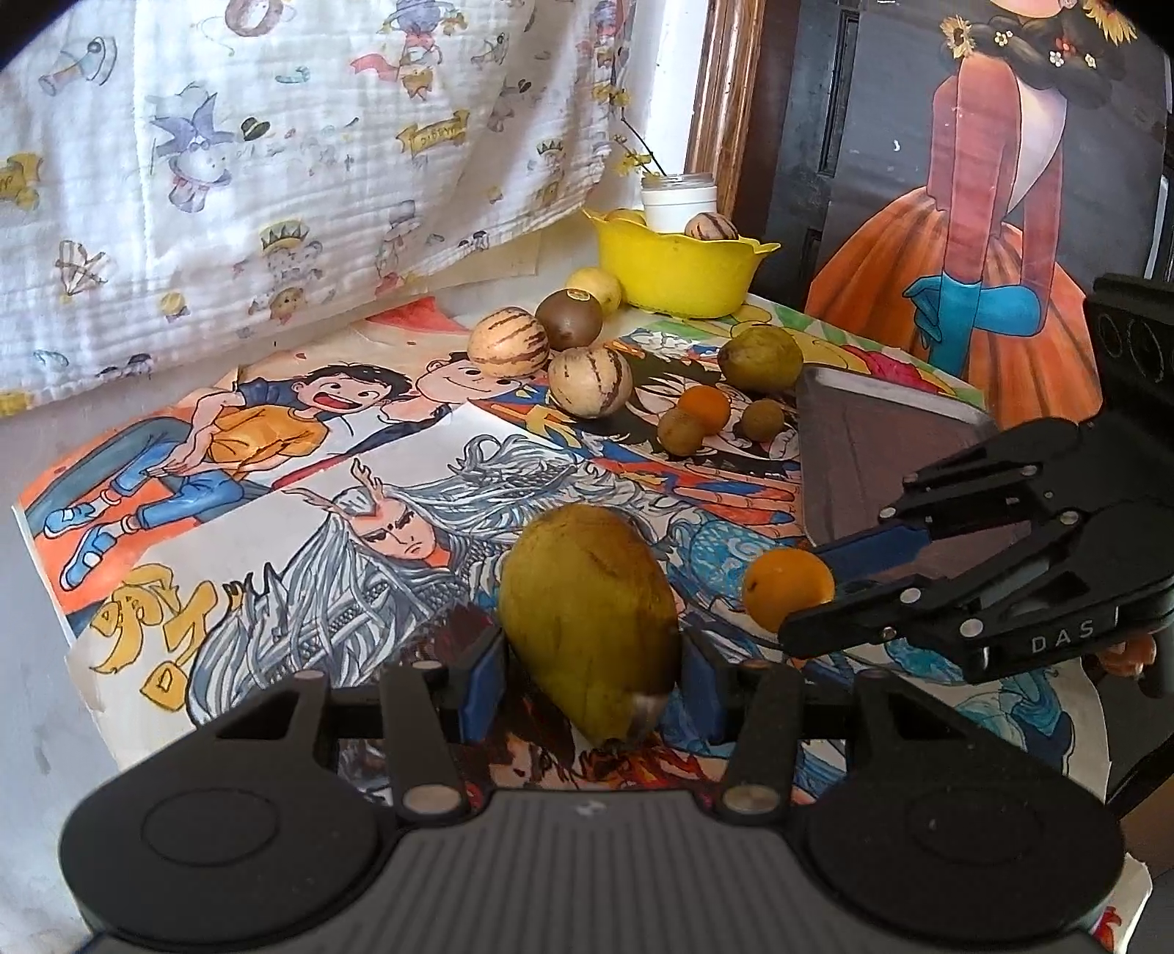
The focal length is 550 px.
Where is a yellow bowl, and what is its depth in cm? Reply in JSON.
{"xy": [679, 276], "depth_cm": 50.4}
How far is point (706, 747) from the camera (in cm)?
15.5
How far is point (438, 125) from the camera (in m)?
0.306
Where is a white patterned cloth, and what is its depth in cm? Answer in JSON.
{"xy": [257, 162], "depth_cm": 21.4}
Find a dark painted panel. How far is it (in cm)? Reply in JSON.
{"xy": [954, 184], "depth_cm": 60.3}
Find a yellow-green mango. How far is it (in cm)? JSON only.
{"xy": [591, 617], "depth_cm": 13.8}
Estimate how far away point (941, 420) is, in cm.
40.6
